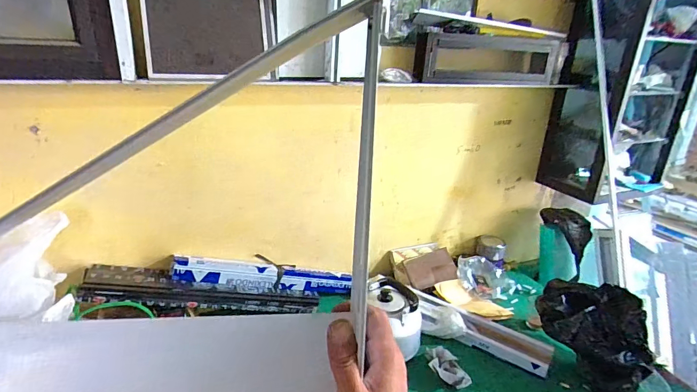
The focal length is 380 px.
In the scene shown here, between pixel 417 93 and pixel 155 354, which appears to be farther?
pixel 417 93

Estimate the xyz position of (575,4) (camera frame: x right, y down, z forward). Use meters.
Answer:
(0.745, -0.630, 1.261)

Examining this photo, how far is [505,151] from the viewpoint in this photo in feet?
5.003

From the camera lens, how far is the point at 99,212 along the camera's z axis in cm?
105.4

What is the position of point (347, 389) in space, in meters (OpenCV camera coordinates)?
(-0.001, 0.142, 0.284)

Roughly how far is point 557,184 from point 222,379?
5.293 ft

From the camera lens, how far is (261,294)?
1.228m

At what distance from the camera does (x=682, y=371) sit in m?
1.723

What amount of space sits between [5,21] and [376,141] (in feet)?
3.280

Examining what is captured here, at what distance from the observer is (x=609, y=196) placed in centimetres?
132.9

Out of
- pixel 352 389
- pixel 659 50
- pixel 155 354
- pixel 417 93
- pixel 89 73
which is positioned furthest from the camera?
pixel 659 50

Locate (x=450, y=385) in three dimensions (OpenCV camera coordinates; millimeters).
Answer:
(264, 492, 1000)

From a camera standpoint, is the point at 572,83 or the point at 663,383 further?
the point at 572,83

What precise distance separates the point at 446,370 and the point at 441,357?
0.048 m

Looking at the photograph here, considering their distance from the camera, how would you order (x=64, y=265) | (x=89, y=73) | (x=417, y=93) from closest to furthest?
(x=89, y=73)
(x=64, y=265)
(x=417, y=93)

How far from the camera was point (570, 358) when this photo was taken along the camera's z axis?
104.2 cm

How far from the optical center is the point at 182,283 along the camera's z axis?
1127 millimetres

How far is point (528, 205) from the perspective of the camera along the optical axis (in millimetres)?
1667

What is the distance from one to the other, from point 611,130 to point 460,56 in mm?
576

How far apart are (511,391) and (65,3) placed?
1.476m

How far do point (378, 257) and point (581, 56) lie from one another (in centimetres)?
104.0

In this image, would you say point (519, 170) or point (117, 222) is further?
point (519, 170)

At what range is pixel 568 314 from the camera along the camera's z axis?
41.46 inches
